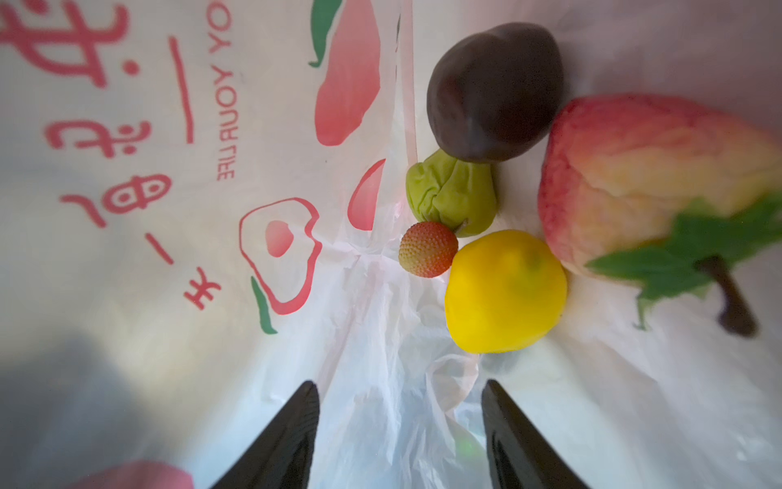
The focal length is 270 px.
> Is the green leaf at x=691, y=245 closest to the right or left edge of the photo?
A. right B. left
A.
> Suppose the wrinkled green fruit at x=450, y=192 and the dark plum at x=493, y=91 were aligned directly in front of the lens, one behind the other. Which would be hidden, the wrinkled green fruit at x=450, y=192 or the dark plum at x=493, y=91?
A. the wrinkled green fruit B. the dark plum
A.
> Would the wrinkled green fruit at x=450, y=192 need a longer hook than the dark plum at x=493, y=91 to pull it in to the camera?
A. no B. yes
B.
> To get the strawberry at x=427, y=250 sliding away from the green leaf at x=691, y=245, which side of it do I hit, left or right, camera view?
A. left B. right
B.
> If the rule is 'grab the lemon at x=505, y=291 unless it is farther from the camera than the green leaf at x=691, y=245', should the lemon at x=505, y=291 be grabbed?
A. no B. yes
A.
